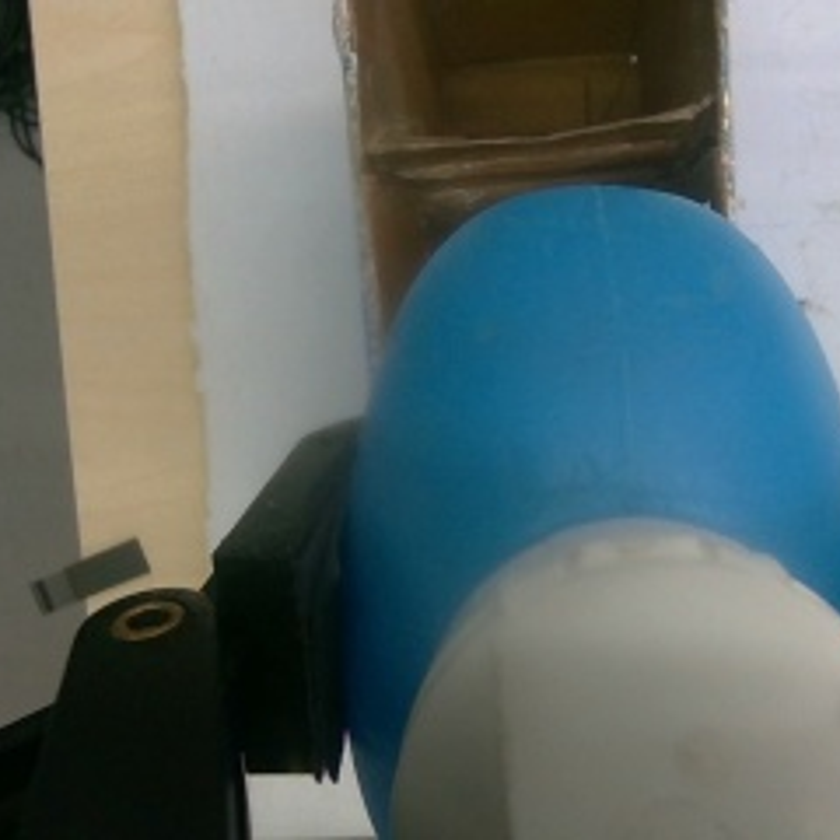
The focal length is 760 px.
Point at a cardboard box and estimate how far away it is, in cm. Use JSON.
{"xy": [512, 96], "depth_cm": 37.0}
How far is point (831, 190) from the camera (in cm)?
37.1
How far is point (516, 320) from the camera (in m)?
0.09
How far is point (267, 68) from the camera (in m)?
0.39
